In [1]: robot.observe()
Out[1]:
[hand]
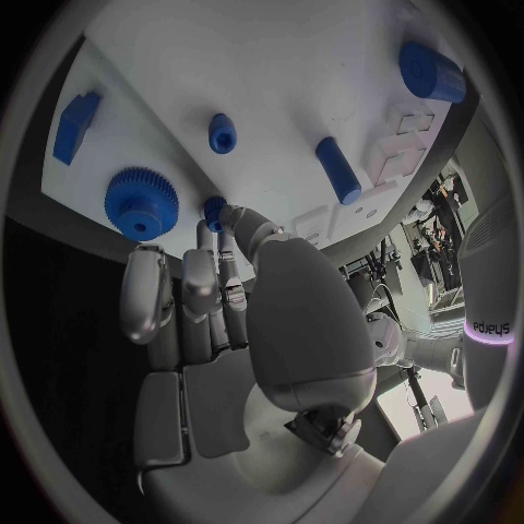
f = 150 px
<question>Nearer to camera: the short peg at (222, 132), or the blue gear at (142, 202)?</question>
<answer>Looks like the short peg.</answer>
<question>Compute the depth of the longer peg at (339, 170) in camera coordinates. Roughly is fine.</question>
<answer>I'd say 73 millimeters.</answer>
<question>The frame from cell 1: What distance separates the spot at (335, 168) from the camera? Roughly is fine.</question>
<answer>Maybe 74 millimeters.</answer>
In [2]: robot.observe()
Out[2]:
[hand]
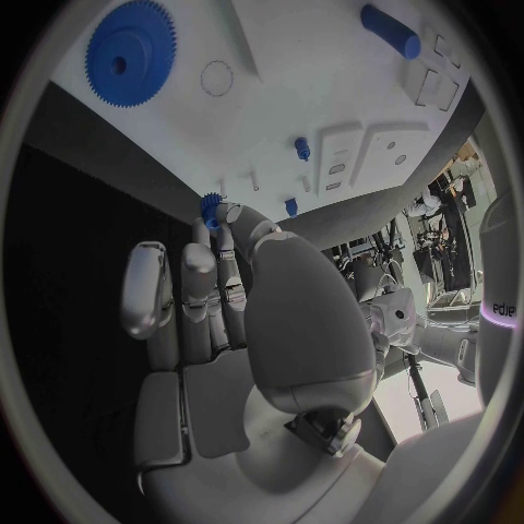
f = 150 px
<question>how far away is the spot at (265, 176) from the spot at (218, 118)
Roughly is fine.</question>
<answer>About 86 millimeters.</answer>
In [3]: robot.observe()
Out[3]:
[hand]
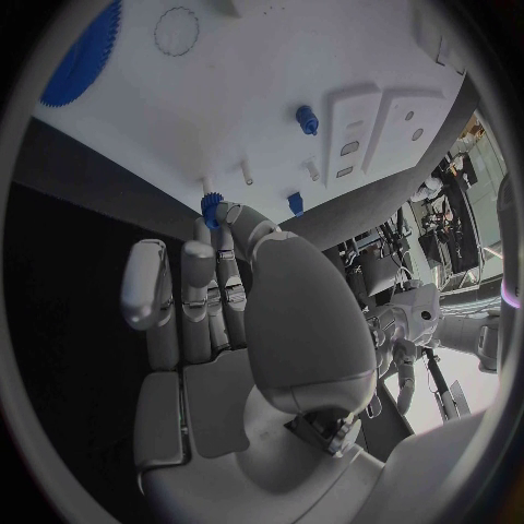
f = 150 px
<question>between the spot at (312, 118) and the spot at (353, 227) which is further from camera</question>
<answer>The spot at (353, 227) lies farther out.</answer>
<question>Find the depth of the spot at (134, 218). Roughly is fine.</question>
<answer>The spot at (134, 218) sits about 127 millimeters away.</answer>
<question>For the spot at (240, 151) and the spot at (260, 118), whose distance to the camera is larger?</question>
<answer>It's the spot at (240, 151).</answer>
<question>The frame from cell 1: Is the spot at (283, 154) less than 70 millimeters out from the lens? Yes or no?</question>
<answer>no</answer>
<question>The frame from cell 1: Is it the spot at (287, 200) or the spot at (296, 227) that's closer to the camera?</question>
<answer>The spot at (287, 200) is closest.</answer>
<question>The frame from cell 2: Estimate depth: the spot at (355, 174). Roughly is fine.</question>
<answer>Roughly 179 millimeters from the viewpoint.</answer>
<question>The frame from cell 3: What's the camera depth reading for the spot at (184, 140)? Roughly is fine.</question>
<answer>83 millimeters or so.</answer>
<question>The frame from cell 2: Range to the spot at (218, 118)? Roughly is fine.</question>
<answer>About 94 millimeters from the camera.</answer>
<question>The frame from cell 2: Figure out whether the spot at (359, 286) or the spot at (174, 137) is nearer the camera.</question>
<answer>The spot at (174, 137) is the nearer one.</answer>
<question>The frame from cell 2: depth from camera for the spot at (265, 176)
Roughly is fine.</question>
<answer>It's 170 millimeters away.</answer>
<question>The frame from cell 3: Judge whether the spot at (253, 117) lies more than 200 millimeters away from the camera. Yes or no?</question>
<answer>no</answer>
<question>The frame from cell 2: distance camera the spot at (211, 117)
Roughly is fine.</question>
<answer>I'd say 92 millimeters.</answer>
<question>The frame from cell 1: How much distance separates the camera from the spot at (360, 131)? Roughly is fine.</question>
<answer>It's about 85 millimeters away.</answer>
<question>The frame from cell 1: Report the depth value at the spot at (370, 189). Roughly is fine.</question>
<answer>Approximately 159 millimeters.</answer>
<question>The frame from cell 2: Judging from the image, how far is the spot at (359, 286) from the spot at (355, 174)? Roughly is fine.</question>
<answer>About 1503 millimeters apart.</answer>
